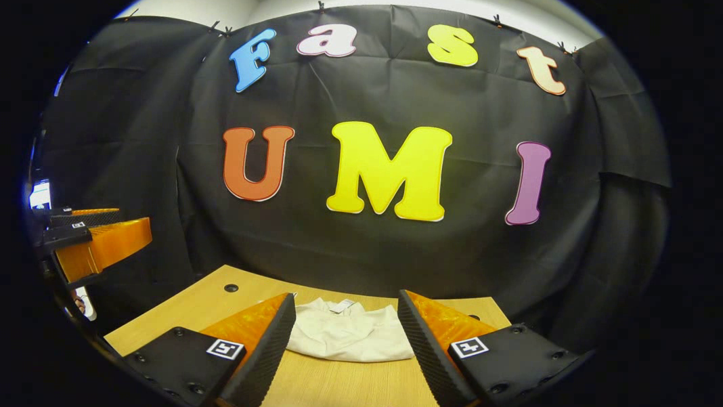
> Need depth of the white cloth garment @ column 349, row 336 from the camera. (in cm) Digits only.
49.6
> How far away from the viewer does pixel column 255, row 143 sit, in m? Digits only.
0.716
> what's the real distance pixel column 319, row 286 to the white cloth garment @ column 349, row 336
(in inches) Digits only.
11.2
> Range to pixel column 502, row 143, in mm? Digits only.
615
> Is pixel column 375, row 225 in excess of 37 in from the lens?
nope
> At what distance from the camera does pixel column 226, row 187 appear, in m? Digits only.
0.744
